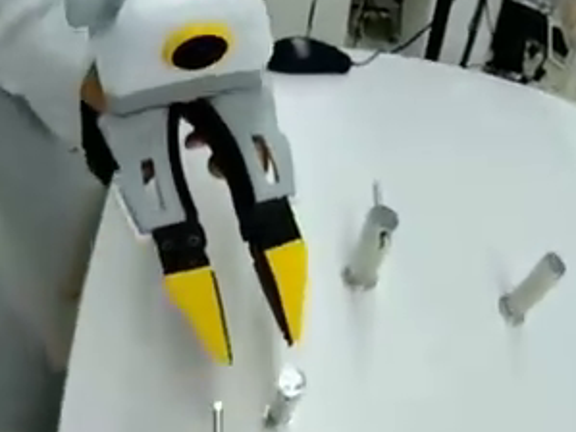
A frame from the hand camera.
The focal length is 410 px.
1. What distance separates the spot at pixel x=392, y=89 from the camera?
[A] 24.4 centimeters [B] 47.6 centimeters
[B]
2. camera distance: the spot at pixel x=172, y=159 less than the spot at pixel x=288, y=99?
[A] No [B] Yes
[B]
3. closer to camera: the spot at pixel x=349, y=415 or the spot at pixel x=536, y=203?
[A] the spot at pixel x=536, y=203 [B] the spot at pixel x=349, y=415
[B]
4. Work out how far the spot at pixel x=415, y=132 is from the camera's viewpoint.
[A] 20.6 centimeters [B] 59.5 centimeters [C] 29.4 centimeters [D] 41.8 centimeters
[D]
5. From the camera, how far is the spot at pixel x=417, y=226?
[A] 16.1 centimeters [B] 32.5 centimeters [C] 7.9 centimeters
[B]
